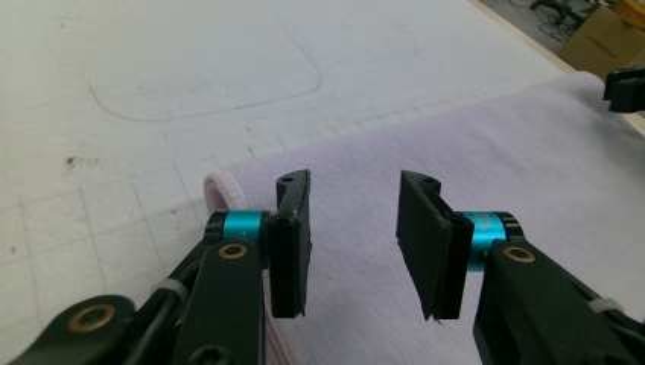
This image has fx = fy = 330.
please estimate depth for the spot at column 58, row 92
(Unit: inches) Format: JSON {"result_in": 6.7}
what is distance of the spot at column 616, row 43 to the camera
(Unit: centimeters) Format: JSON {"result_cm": 205.7}
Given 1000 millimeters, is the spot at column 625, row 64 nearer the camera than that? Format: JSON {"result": false}
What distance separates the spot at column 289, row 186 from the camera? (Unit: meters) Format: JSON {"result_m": 0.093}
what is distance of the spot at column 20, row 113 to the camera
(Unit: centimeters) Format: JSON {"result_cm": 15.6}
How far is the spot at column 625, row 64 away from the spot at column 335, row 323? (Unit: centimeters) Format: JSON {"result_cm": 278.2}
